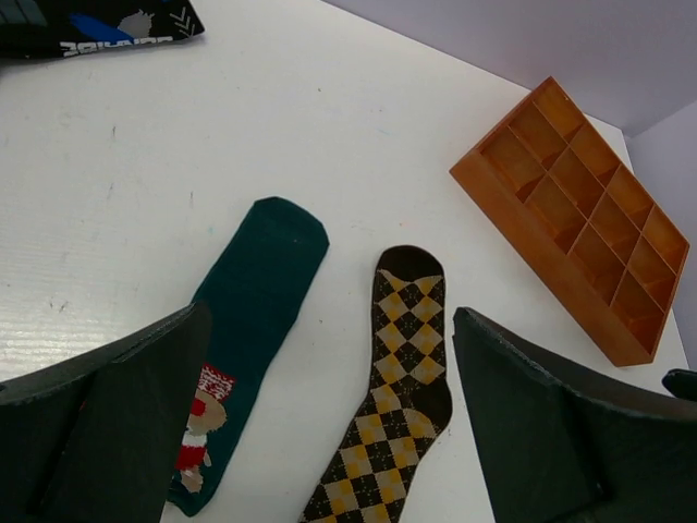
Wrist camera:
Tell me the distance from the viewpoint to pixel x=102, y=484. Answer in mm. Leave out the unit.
86
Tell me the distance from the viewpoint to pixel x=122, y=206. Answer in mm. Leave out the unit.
356
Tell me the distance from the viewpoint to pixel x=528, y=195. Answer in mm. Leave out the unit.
529
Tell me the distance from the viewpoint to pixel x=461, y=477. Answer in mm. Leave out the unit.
413
